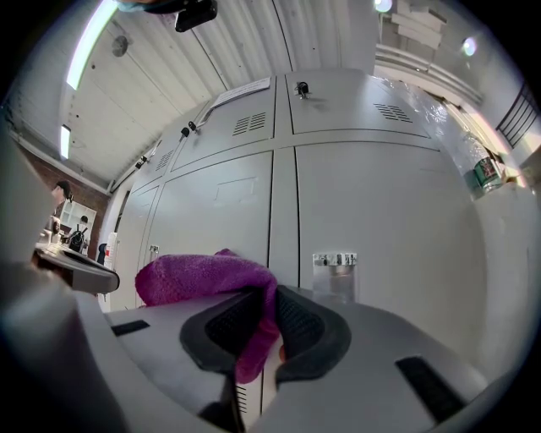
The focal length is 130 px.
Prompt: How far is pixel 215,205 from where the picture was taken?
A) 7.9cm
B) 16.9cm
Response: B) 16.9cm

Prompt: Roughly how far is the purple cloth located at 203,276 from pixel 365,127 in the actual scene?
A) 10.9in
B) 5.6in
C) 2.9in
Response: A) 10.9in

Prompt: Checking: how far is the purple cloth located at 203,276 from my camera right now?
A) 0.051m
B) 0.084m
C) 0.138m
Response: B) 0.084m

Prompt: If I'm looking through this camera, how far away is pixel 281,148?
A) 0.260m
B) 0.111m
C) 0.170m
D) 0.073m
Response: C) 0.170m

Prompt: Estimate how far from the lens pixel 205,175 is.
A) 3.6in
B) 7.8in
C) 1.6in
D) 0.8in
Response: B) 7.8in

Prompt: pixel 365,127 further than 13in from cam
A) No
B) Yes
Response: A) No

